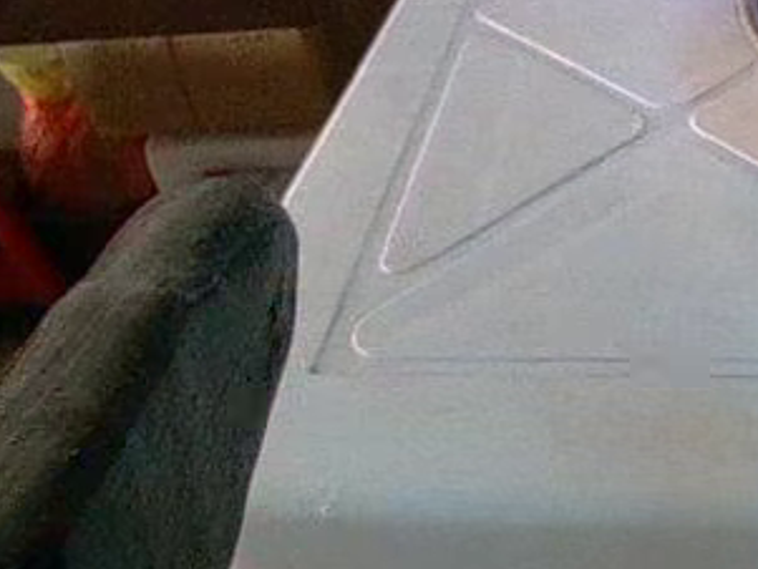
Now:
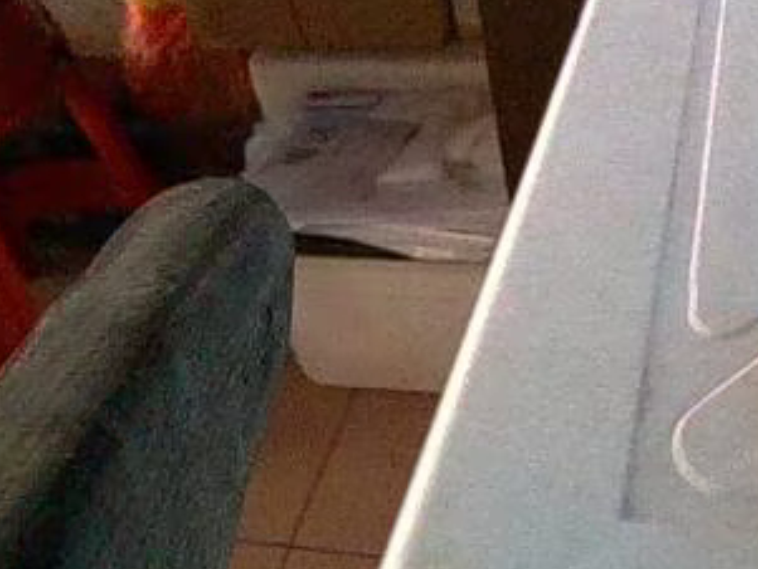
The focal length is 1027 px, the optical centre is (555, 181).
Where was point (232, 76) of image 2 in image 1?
[130, 162]
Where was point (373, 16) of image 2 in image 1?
[262, 98]
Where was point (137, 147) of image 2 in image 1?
[37, 235]
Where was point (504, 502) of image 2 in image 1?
hidden
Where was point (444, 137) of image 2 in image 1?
hidden
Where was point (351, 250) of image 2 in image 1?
hidden
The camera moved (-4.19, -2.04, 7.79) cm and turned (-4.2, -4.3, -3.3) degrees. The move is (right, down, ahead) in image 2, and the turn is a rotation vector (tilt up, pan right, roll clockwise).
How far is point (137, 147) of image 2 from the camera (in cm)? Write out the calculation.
In image 1: (37, 235)
Lens distortion: small
With the camera's turn undone = (37, 235) rotated by (4.2, 4.3, 3.3) degrees = (130, 132)
Disparity in y = 132 - 147 = -15 px
Pixels from centre = 132 - 181 = -49 px
Depth = (focal length * move down - pixels from centre * move ahead) / disparity = (1027 * (-2.04) - (-49) * 7.79) / (-15) = (-2095.08 - (-381.71)) / (-15) = -1713.37 / (-15) = 114.2 cm
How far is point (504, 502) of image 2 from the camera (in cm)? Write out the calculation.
In image 1: hidden, so can't triangulate
Estimated depth ~ 12.7 cm
